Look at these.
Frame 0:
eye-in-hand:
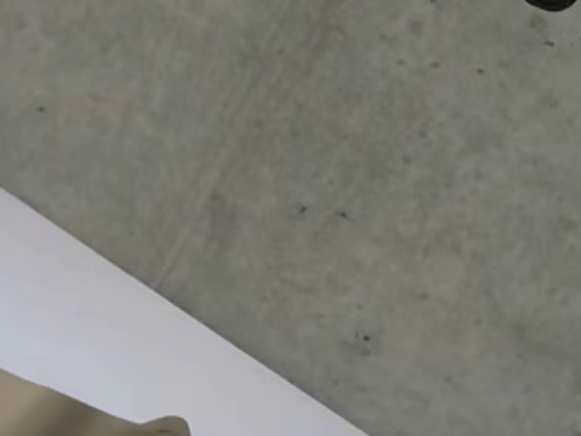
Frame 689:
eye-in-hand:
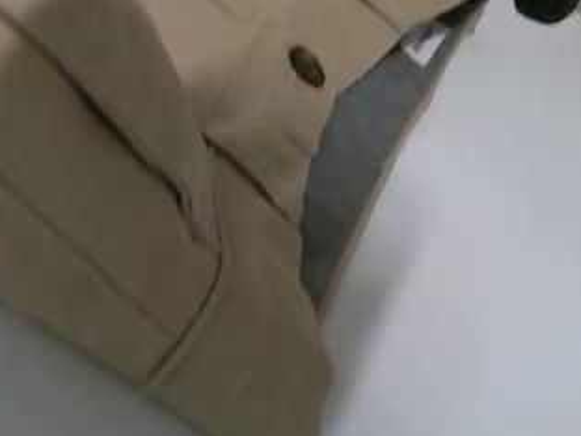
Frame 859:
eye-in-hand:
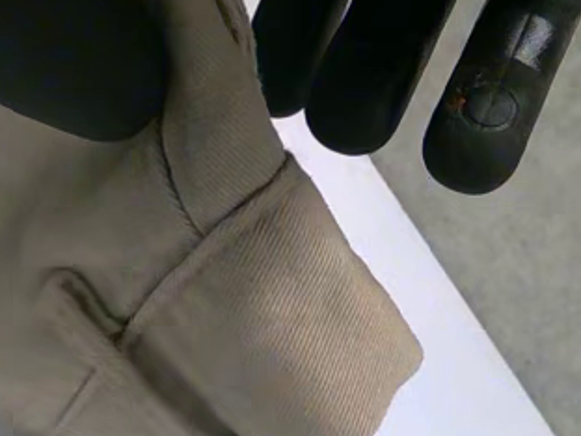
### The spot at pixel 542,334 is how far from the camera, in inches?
Approx. 30.4 in.

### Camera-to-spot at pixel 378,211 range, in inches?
Approx. 30.3 in.

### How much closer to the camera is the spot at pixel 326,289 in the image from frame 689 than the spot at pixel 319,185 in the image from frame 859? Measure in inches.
14.1 in.

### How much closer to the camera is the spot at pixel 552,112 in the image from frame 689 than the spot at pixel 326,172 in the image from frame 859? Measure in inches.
8.8 in.

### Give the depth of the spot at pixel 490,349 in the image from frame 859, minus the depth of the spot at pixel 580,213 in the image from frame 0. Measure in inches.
5.2 in.

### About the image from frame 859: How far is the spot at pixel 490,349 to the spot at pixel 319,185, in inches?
Approx. 10.0 in.

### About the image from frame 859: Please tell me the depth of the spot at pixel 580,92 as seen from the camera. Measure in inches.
Approx. 28.2 in.

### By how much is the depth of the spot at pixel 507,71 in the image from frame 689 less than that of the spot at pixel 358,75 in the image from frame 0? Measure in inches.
6.7 in.

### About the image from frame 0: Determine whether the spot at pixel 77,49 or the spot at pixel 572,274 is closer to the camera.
The spot at pixel 572,274.

